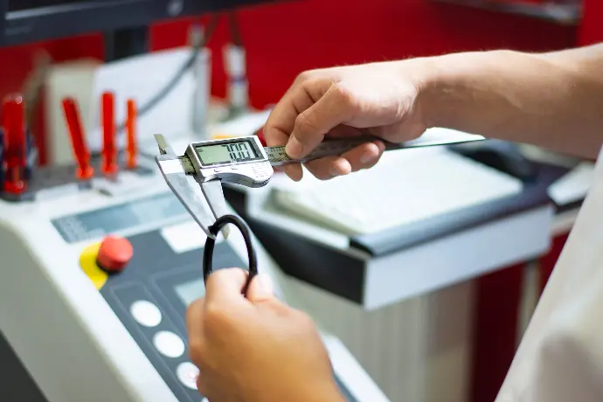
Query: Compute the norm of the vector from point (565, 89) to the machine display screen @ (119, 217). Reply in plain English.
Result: Just about 0.55 metres.
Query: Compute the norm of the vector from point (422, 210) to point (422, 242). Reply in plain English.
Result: Just about 0.07 metres.
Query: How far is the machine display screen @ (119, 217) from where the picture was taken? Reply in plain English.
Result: It's 1.58 metres away.
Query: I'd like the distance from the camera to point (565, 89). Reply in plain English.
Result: 1.55 metres from the camera.
